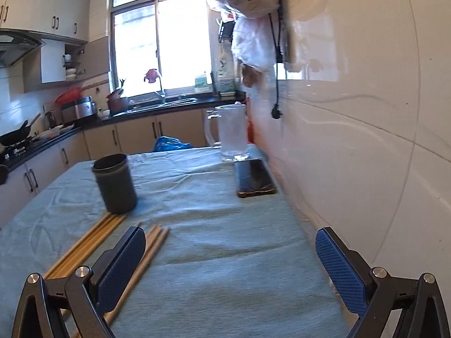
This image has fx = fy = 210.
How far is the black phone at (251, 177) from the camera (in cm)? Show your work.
Real size ≈ 7.6 cm
Edge pixels: (235, 180), (270, 175)
Size in the image = √((270 - 235)² + (180 - 175)²) = 35 px
Distance = focal length × real size / size in the image = 210 × 7.6 / 35 = 45.6 cm
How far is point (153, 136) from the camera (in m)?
1.536
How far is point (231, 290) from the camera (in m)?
0.204
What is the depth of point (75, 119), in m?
1.376
